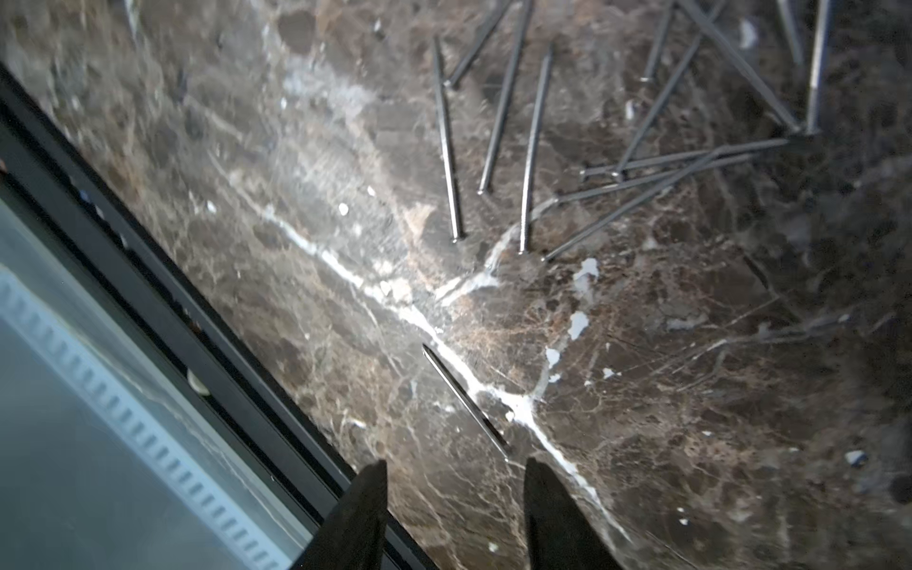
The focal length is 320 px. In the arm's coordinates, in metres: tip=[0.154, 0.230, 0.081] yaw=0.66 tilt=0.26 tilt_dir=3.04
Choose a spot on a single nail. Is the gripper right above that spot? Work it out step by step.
Single nail: at (464, 399)
Going straight down, the gripper lands at: (480, 358)
Error right in the picture ≈ -0.008 m
Error up in the picture ≈ -0.023 m
Picture right, in the arm's axes = (cos(yaw), sin(yaw)) = (cos(0.66), sin(0.66)) = (0.790, 0.613)
Picture up, in the arm's axes = (-sin(yaw), cos(yaw)) = (-0.613, 0.790)
Move = error right × picture right + error up × picture up = -0.008 × (0.790, 0.613) + (-0.023) × (-0.613, 0.790) = (0.008, -0.023) m
Target = tip + move = (0.154, 0.230) + (0.008, -0.023) = (0.162, 0.207) m
Length of the move = √(0.008² + (-0.023)²) = 0.024 m
Lined up (within 0.02 m)? 0.024 ≥ 0.02, so no
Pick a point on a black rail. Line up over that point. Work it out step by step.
Black rail: at (172, 305)
Going straight down, the gripper lands at: (480, 358)
Error right in the picture ≈ -0.182 m
Error up in the picture ≈ 0.016 m
Picture right, in the arm's axes = (cos(yaw), sin(yaw)) = (cos(0.66), sin(0.66)) = (0.790, 0.613)
Picture up, in the arm's axes = (-sin(yaw), cos(yaw)) = (-0.613, 0.790)
Move = error right × picture right + error up × picture up = -0.182 × (0.790, 0.613) + 0.016 × (-0.613, 0.790) = (-0.154, -0.099) m
Target = tip + move = (0.154, 0.230) + (-0.154, -0.099) = (0.000, 0.131) m
Length of the move = √((-0.154)² + (-0.099)²) = 0.183 m
Lined up already (within 0.02 m)? 0.183 ≥ 0.02, so no
